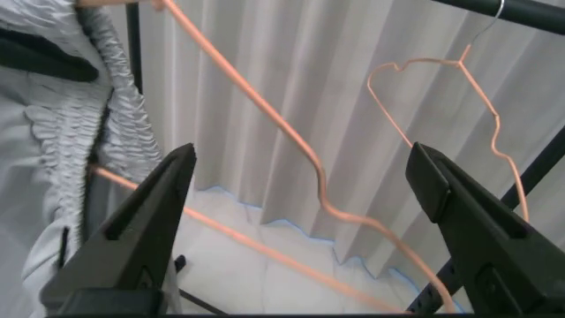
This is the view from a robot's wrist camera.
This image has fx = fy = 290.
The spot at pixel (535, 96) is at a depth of 32 in.
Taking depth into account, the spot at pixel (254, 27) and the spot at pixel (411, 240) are 42 in apart.
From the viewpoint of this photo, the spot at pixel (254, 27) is 43 in away.
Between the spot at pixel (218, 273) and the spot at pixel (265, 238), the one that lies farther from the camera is the spot at pixel (265, 238).
